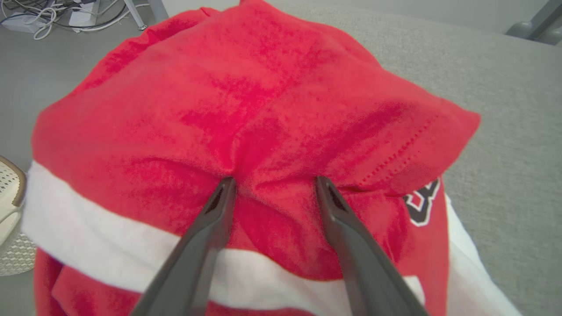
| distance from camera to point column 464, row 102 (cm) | 17.8 |
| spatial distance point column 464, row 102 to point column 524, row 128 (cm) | 5.0 |
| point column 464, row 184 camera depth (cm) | 14.2 |
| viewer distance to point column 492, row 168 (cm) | 14.8 |
